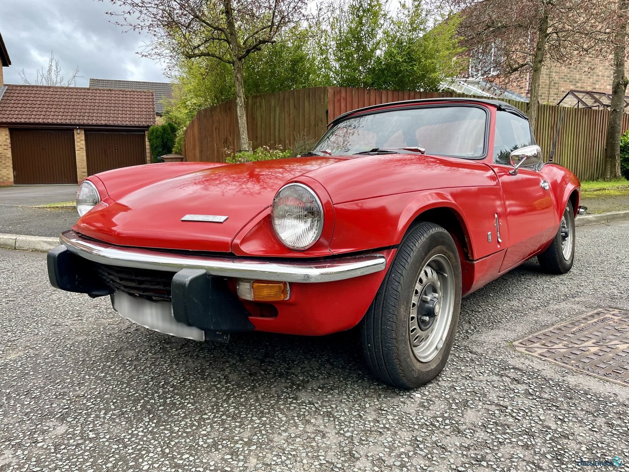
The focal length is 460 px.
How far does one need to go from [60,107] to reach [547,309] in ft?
76.0

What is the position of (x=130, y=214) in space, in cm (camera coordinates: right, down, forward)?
(-85, -10, 213)

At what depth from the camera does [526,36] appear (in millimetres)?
9602

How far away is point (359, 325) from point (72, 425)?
1.23 meters

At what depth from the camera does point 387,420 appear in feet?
6.03

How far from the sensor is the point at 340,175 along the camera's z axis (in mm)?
1856

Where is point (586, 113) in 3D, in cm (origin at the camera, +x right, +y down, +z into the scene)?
(740, -333, 1251)

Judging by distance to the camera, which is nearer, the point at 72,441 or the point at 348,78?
the point at 72,441

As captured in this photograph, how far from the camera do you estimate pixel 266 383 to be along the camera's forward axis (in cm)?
213

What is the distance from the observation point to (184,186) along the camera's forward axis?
2.31 m

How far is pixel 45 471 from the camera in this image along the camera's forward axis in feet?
5.10

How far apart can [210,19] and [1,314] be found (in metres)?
6.23

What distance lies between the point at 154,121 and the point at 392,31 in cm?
1597

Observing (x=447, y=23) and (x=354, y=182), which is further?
(x=447, y=23)

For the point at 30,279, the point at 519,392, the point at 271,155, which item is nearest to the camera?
the point at 519,392

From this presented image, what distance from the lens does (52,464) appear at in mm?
1583

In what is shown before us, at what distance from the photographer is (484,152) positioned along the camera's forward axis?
2.82 m

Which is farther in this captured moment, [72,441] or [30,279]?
[30,279]

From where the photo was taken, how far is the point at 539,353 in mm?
2434

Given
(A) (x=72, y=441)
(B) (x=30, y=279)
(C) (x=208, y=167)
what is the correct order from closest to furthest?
(A) (x=72, y=441)
(C) (x=208, y=167)
(B) (x=30, y=279)

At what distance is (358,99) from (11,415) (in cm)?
695

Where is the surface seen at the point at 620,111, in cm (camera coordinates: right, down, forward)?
(800, -325, 1200)

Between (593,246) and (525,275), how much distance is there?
190 cm
